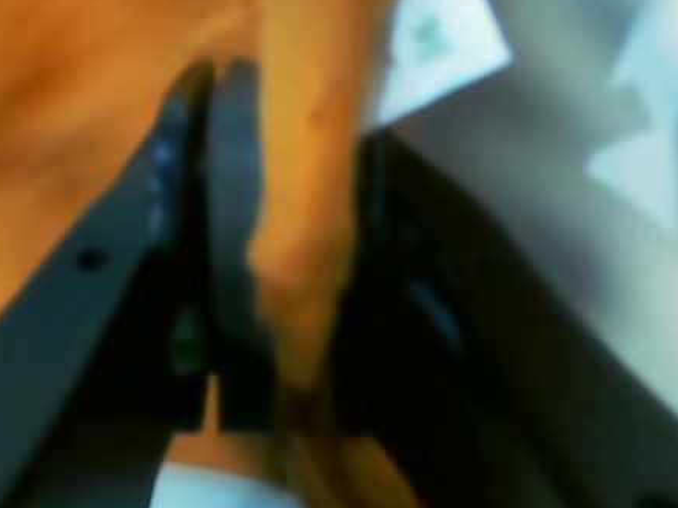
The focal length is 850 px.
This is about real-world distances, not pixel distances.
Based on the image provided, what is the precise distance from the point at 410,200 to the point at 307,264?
13 mm

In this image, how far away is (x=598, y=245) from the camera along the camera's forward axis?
16.2 centimetres

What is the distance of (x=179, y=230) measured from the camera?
0.289ft

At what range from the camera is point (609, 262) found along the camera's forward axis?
162mm

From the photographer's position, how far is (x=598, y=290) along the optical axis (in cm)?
16.4

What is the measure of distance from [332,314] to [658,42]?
0.09 meters

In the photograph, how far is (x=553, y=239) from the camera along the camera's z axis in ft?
0.54

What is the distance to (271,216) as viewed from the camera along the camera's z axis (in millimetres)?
90

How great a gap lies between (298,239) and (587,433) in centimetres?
3.7

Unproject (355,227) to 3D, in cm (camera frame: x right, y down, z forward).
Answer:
(0.2, -0.3, 9.3)

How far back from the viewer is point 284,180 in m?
0.09

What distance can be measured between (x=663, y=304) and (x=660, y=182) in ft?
0.08

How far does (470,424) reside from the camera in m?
0.07

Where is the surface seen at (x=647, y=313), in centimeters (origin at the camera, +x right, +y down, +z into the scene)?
(5.7, 1.1, 16.2)

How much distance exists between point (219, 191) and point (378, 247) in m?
0.02

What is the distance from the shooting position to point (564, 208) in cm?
16.2

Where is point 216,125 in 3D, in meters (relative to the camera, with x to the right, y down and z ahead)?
(-0.014, -0.015, 0.095)
